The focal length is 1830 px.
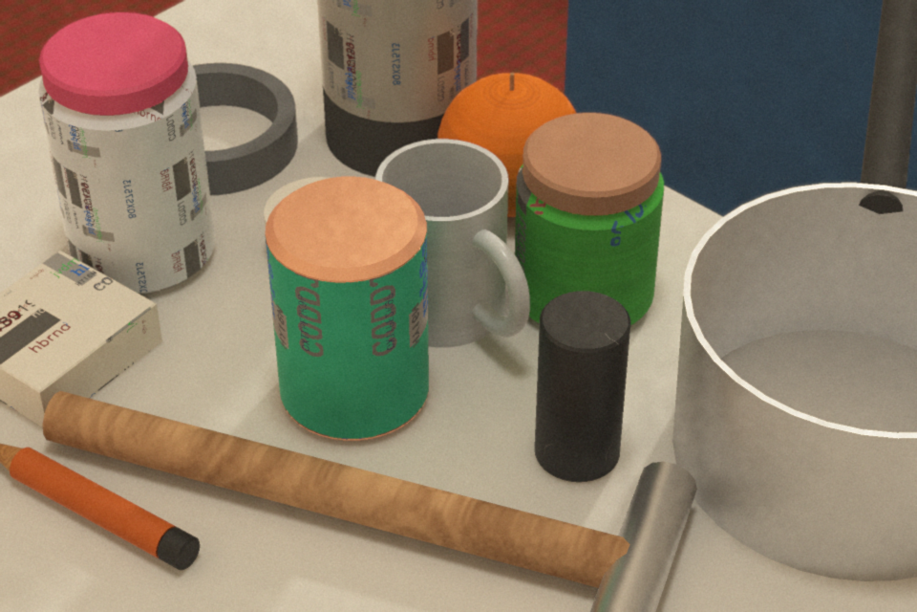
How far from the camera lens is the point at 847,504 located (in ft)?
2.582

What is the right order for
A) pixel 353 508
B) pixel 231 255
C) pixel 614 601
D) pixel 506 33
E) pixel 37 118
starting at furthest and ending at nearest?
pixel 506 33 > pixel 37 118 > pixel 231 255 > pixel 353 508 > pixel 614 601

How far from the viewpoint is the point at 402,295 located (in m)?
0.832

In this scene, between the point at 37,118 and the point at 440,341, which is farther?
the point at 37,118

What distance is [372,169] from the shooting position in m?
1.036

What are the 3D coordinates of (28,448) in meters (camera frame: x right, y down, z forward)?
(-0.203, 0.067, 0.861)

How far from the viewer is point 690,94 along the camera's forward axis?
1.488m

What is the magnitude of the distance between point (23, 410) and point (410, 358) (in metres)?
0.194

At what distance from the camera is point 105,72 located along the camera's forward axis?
0.888m

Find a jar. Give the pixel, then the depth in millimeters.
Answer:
(589, 211), 881 millimeters

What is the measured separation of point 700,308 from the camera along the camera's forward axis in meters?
0.875

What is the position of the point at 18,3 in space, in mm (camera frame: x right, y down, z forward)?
(-590, -406, 2455)

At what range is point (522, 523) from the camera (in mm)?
812

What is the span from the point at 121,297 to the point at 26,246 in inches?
4.00

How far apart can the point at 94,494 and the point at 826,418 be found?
0.352 metres

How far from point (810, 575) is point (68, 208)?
412mm

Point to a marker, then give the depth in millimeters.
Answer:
(101, 506), 834 millimeters

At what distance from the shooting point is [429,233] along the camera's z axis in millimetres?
884

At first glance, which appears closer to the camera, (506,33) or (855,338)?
(855,338)
